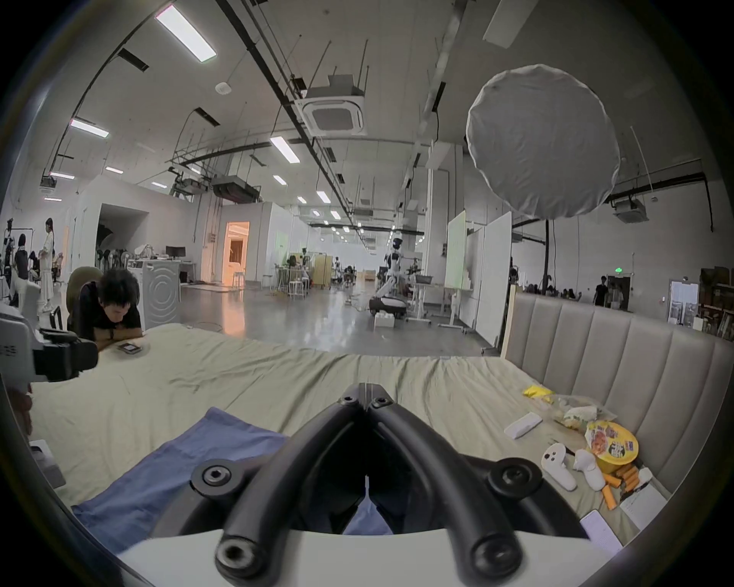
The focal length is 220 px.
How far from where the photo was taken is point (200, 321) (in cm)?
266.7

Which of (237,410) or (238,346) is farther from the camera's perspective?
(238,346)

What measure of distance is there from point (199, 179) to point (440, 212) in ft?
26.03

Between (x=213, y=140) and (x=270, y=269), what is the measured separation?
466.8 centimetres

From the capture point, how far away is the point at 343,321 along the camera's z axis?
3713mm

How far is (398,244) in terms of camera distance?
13.435 feet

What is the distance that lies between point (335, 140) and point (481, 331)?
21.607ft

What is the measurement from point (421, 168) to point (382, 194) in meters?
1.94

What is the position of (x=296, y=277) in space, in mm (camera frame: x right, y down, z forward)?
(-2063, -481, 6094)

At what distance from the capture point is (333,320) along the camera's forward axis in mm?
3780

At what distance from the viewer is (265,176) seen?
6.55 metres

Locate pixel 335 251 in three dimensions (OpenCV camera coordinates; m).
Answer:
(-1.070, -1.446, 7.237)

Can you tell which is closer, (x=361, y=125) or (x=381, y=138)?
(x=361, y=125)

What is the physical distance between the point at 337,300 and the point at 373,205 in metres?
4.21

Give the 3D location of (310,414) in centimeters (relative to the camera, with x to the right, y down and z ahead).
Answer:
(-14.7, 31.6, 49.8)

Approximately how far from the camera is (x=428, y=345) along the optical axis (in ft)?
8.91

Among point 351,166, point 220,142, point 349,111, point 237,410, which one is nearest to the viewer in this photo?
point 237,410

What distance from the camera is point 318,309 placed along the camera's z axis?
4.46 meters

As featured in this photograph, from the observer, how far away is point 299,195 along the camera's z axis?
727.3 centimetres

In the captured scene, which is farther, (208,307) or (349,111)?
(208,307)

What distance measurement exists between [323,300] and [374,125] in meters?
4.93

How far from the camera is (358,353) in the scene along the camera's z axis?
7.666 ft

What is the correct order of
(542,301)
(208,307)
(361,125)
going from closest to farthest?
(542,301) < (361,125) < (208,307)
